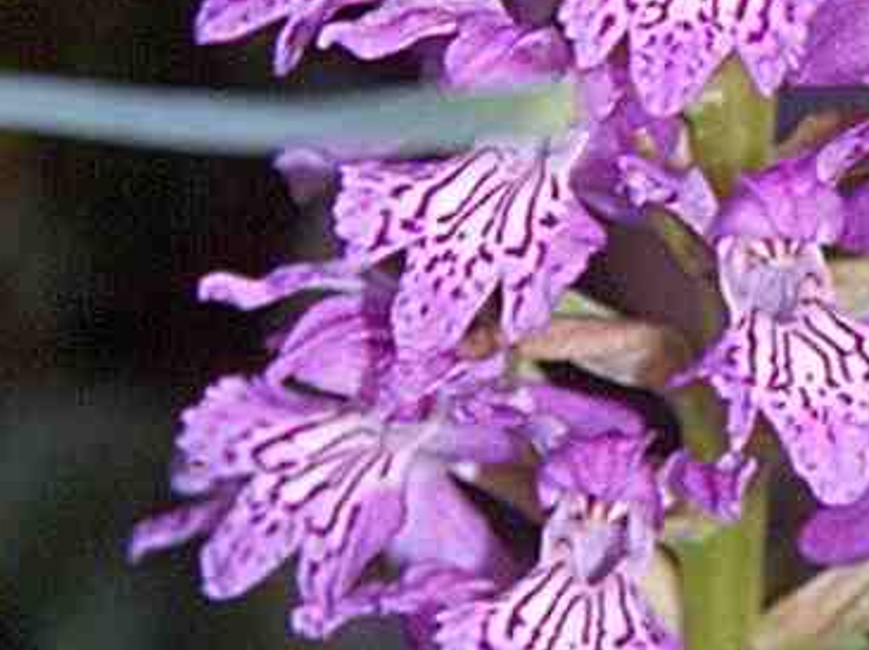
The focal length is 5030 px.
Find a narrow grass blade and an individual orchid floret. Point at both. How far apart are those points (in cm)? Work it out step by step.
Narrow grass blade: pixel (103, 107), depth: about 19.6 cm
Individual orchid floret: pixel (333, 470), depth: about 19.5 cm
Gap across the image: about 1.7 cm
Depth gap = 19.6 - 19.5 = 0.1 cm
Distance = sqrt(gap across the image^2 + depth gap^2) = sqrt(1.7^2 + 0.1^2) = 1.7 cm
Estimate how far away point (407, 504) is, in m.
0.20
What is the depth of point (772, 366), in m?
0.18
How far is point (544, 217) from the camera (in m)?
0.18
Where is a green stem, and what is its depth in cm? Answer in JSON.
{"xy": [727, 568], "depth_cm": 19.1}
